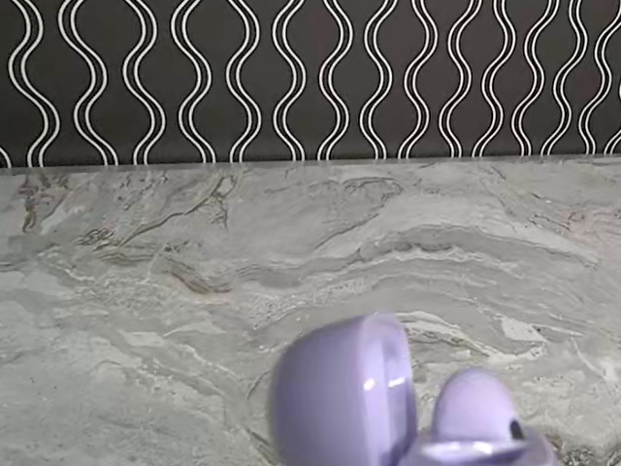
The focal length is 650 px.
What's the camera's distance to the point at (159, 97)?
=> about 24.9 inches
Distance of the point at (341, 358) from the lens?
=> about 3.2 inches
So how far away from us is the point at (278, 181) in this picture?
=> about 24.2 inches
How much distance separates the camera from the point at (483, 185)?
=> about 24.1 inches
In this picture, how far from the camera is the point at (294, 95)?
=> about 25.2 inches
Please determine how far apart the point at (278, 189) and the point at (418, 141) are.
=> about 6.4 inches
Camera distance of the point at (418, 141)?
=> about 26.6 inches
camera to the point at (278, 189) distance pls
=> about 23.8 inches
